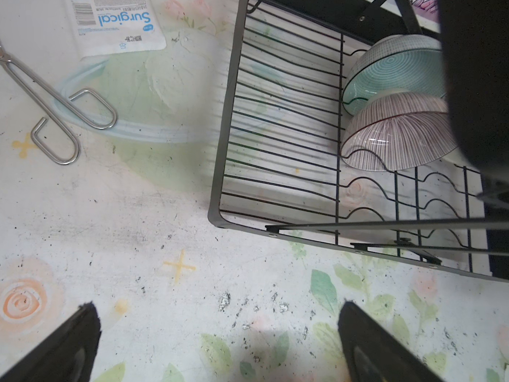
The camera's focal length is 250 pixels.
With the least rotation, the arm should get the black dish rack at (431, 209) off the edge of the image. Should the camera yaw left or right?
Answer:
Left
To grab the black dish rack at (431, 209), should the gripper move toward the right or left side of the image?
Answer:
Right
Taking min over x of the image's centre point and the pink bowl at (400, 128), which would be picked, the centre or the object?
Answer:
The centre
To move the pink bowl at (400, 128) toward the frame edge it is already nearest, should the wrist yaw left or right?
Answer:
Left
